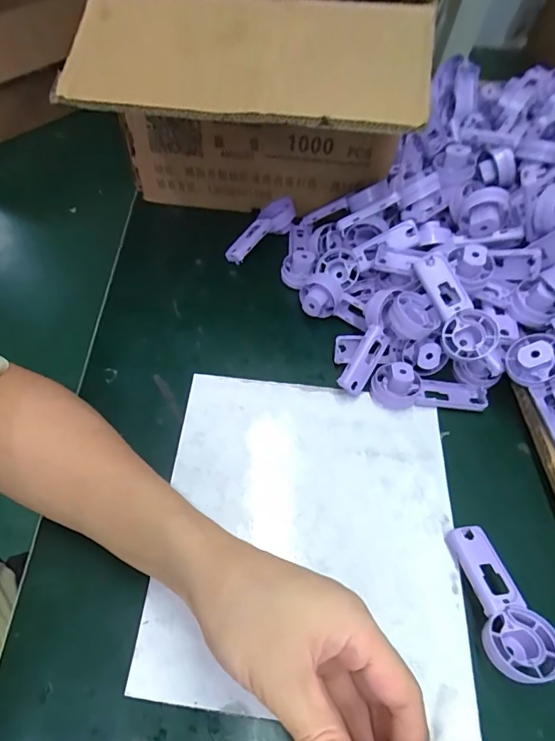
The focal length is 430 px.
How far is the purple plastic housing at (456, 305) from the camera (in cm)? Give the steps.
Edge pixels: (435, 253), (476, 361)
True size: about 9.5 cm
Apparent size = sqrt((476 - 435)^2 + (361 - 253)^2) = 116 px
Distance = focal length * true size / apparent size = 430 * 9.5 / 116 = 35.2 cm
